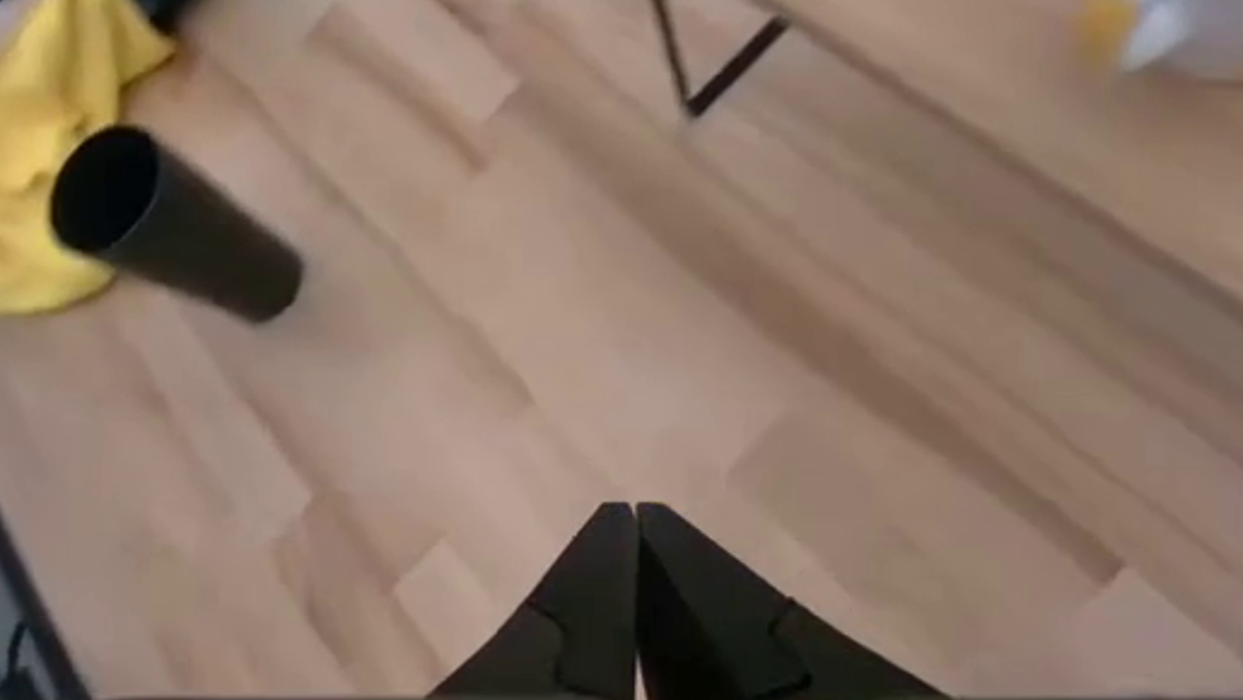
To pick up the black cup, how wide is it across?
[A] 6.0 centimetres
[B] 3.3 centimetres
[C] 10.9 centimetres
[A]
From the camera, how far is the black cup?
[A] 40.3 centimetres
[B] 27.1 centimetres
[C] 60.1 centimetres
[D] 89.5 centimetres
[A]
